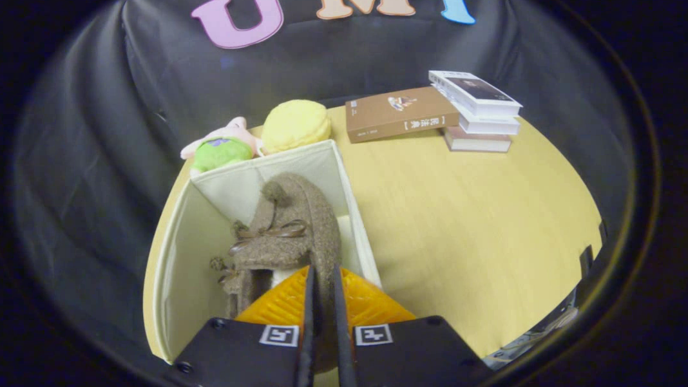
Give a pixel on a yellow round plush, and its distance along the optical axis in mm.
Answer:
[296, 124], 407 mm

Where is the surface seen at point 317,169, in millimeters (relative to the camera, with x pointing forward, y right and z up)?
(253, -32, 33)

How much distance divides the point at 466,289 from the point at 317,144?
31.0cm

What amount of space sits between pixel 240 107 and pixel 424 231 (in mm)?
747

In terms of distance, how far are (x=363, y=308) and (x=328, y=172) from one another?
195 mm

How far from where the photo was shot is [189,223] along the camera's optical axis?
0.203m

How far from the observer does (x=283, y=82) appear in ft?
2.015

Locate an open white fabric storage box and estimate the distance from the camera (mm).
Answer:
(185, 251), 179 mm

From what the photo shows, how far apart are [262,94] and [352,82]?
1.059 feet

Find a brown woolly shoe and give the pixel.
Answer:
[297, 207]

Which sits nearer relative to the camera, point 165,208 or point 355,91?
point 165,208

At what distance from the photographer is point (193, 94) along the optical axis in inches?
21.74

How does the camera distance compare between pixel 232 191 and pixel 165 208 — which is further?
pixel 165 208

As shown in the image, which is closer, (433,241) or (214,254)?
(214,254)

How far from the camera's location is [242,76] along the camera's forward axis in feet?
1.852

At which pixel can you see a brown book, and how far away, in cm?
[400, 115], 43.5 cm

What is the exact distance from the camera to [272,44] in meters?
0.494

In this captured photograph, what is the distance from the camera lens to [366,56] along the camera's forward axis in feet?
1.882

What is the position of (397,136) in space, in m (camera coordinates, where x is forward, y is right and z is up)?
(0.469, 0.128, 0.151)

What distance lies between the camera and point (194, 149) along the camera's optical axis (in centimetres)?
44.9

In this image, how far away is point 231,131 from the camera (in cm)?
44.9
